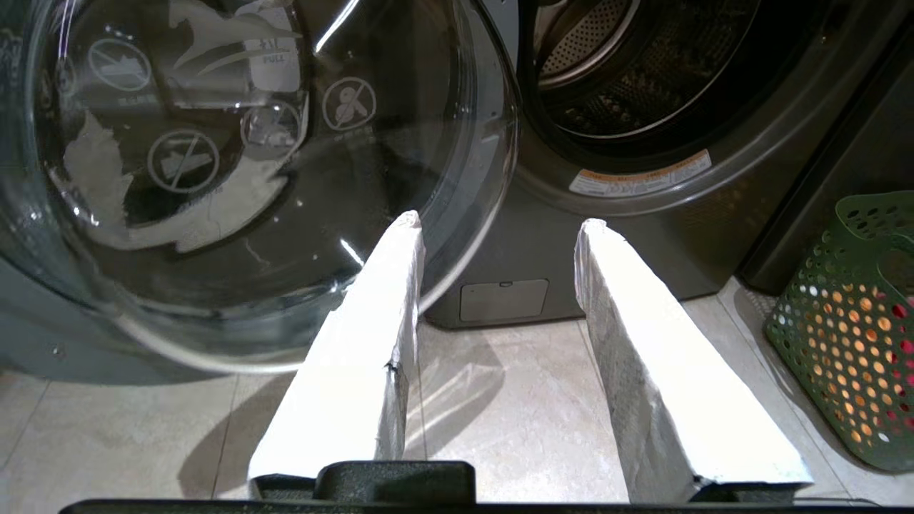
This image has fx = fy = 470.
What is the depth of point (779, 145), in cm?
73.8
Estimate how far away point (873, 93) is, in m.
0.712
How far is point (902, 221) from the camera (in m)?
0.829
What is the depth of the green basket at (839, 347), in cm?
80.3
